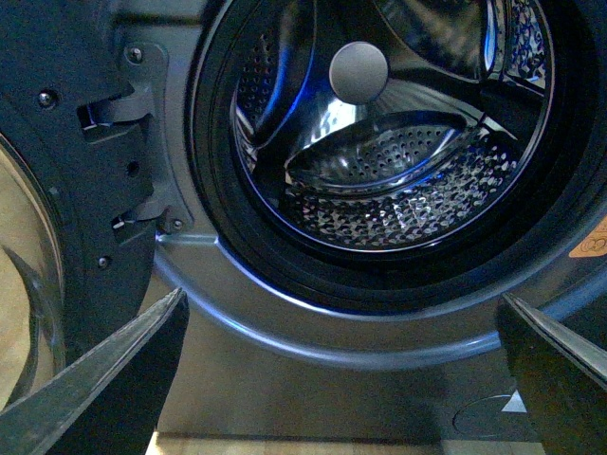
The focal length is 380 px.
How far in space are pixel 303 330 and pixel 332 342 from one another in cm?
4.1

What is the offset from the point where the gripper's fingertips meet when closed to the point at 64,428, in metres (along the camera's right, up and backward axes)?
(-0.047, -0.012, 0.044)

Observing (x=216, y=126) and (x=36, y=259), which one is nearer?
(x=36, y=259)

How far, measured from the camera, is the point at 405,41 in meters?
0.701

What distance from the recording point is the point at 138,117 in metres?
0.285

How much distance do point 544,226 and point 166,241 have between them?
1.250ft

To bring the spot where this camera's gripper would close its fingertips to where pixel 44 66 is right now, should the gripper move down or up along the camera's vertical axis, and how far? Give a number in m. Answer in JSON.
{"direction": "up", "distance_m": 0.113}

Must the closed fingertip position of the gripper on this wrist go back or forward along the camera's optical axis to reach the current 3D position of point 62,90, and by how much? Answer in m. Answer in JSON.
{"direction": "forward", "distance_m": 0.123}

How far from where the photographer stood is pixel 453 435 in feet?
1.904

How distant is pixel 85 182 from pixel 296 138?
56.3cm

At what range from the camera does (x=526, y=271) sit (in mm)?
400

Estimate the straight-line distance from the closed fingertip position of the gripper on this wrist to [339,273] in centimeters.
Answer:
35.0

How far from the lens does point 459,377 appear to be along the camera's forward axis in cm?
48.9

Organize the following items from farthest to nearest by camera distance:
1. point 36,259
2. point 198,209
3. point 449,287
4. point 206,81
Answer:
point 449,287 > point 198,209 > point 206,81 > point 36,259

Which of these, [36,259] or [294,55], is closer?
[36,259]

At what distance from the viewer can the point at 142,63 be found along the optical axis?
0.280 metres

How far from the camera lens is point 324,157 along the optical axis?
76.6 centimetres

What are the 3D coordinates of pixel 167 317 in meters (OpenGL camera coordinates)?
(-0.031, -0.019, -0.085)

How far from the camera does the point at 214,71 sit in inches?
11.32

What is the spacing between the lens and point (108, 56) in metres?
0.247

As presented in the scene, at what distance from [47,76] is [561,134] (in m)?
0.423

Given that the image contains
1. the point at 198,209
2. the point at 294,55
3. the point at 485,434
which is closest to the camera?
the point at 198,209

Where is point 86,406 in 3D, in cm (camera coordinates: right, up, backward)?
(-3.6, -2.8, -6.2)

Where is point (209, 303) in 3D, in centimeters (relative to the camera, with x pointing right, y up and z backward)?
(-10.4, -7.8, -41.9)

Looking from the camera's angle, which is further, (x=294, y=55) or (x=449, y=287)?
(x=294, y=55)

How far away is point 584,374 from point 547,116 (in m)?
0.383

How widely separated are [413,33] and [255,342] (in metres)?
0.612
